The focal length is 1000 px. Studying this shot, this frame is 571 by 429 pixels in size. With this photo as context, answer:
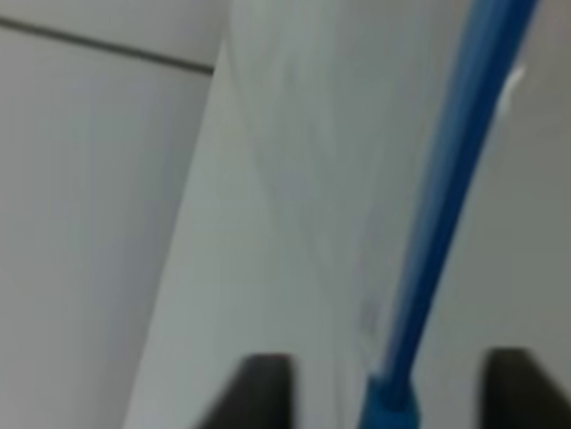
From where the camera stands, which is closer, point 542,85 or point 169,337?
point 542,85

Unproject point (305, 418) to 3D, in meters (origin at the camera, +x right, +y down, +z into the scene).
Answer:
(0.006, 0.056, 0.278)

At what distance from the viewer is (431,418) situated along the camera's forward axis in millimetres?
257

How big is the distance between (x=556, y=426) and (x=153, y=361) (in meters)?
0.221

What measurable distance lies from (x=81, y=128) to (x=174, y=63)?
37 mm

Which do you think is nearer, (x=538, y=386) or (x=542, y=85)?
(x=538, y=386)

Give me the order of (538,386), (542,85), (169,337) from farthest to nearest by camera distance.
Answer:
(169,337)
(542,85)
(538,386)

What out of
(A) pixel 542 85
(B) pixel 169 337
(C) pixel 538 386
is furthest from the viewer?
(B) pixel 169 337

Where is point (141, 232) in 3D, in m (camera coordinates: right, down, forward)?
(-0.047, 0.006, 0.336)

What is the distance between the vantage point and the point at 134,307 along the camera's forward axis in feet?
1.109

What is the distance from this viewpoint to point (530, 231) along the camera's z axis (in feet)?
0.769

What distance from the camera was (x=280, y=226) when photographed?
10.95 inches

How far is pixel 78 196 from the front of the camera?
33.6 cm

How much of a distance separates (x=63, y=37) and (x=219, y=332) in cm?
11.3

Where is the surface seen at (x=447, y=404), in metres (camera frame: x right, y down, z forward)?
(0.041, 0.048, 0.251)

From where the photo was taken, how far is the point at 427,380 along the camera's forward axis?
259 millimetres

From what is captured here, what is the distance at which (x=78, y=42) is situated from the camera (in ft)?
1.089

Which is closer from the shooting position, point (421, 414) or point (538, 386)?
point (538, 386)

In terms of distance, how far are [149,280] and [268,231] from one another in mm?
71

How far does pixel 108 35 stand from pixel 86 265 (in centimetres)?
7.6

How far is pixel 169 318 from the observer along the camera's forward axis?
30.4cm

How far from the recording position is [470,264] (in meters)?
0.250

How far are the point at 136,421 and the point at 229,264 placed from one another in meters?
0.061
